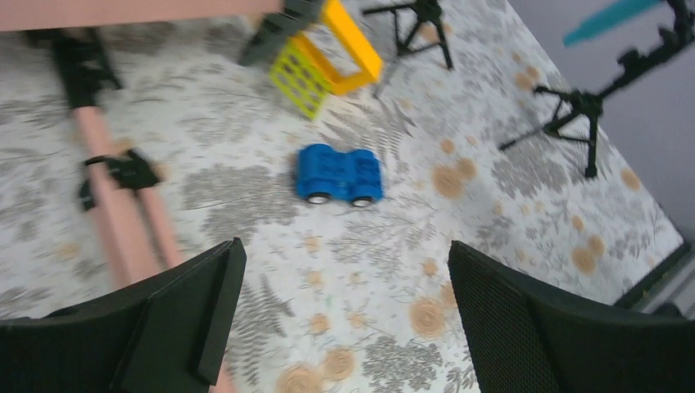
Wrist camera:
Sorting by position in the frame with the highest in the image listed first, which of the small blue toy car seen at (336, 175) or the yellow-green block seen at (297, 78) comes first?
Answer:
The yellow-green block
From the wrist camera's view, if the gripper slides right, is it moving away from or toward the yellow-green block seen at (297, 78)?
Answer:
Away from
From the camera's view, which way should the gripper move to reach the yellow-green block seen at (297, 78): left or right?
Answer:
Left
